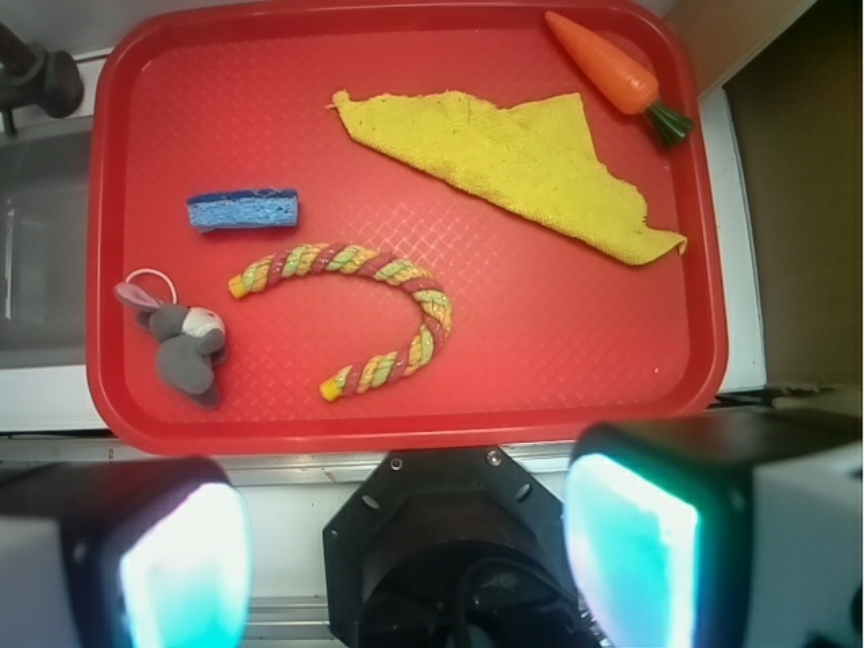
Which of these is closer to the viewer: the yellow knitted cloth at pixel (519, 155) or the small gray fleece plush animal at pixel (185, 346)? Should be the small gray fleece plush animal.
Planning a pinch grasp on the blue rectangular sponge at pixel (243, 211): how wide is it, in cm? Best guess: 2.3 centimetres.
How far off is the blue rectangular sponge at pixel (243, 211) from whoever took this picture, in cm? Close to 26.9 centimetres.
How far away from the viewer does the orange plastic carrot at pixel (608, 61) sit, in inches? I'd say 11.5 inches.
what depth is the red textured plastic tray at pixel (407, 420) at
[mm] 288 millimetres from the camera.
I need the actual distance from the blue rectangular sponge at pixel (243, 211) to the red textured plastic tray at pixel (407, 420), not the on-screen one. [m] It comes to 0.165 metres.
